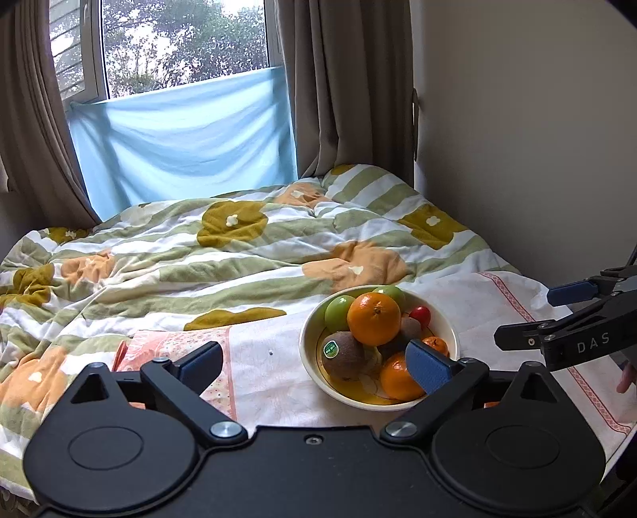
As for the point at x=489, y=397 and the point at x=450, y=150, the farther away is the point at x=450, y=150.
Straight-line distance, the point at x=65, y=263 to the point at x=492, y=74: 1725 millimeters.
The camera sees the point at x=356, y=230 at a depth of 931 millimeters.
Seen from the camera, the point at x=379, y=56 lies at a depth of 1078 millimeters.
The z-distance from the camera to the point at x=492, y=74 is 751 millimeters.
